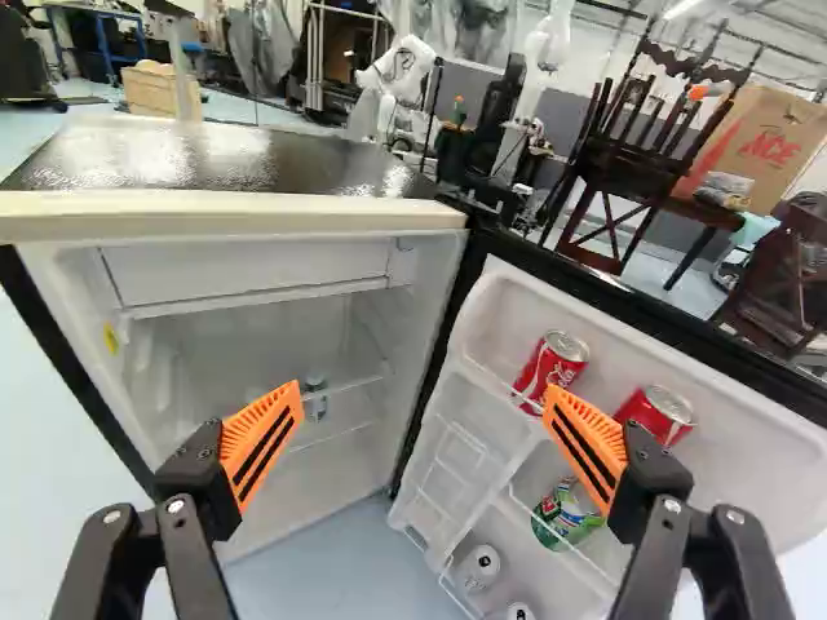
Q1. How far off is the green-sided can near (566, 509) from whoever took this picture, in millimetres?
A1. 411 mm

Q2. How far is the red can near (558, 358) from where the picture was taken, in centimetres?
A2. 34 cm

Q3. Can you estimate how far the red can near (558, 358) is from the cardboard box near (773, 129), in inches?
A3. 99 in

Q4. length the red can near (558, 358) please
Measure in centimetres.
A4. 9 cm

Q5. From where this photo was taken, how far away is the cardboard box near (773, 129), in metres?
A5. 1.67 m

